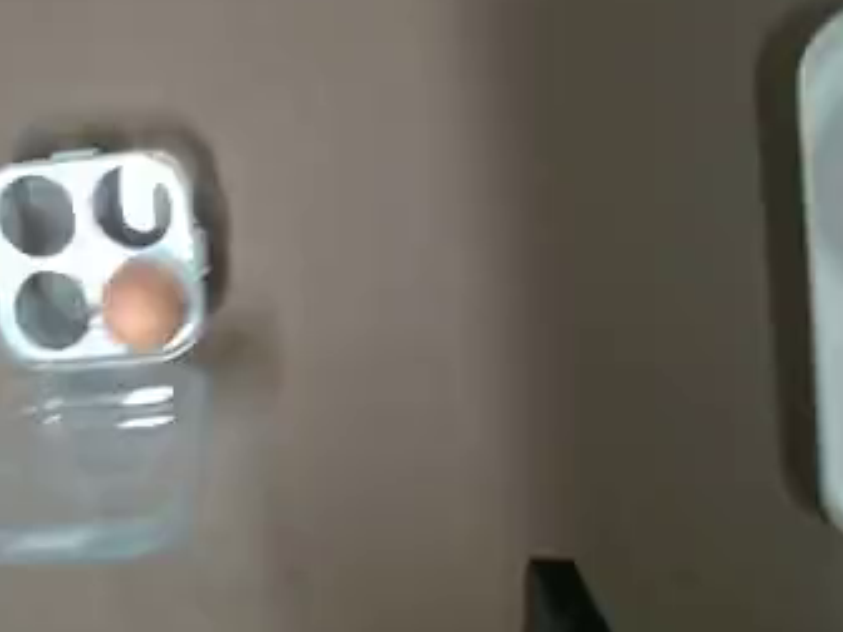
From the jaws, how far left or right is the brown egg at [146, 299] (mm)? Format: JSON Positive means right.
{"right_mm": -66}
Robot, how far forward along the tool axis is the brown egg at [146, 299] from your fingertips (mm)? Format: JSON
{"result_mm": 290}
